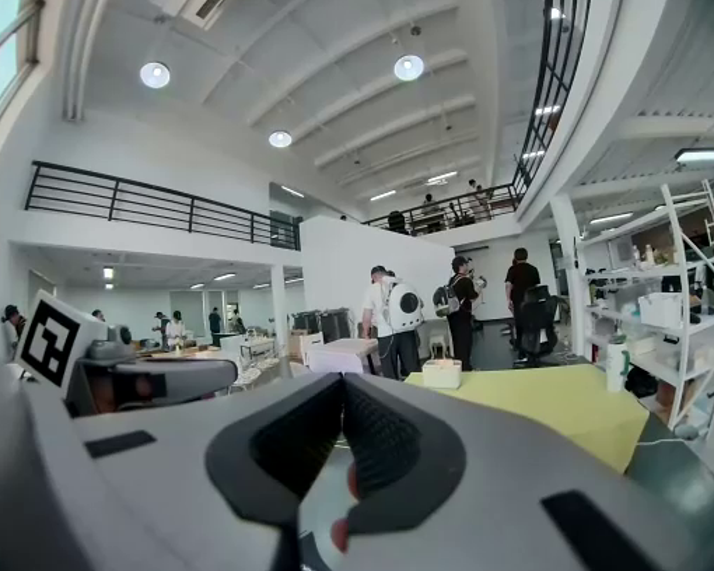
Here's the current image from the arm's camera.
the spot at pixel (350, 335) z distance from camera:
4.71 m
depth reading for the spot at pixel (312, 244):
5.66 m
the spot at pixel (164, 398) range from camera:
0.12 m
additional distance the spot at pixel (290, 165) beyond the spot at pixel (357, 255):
0.98 m
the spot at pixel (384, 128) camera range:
5.44 m
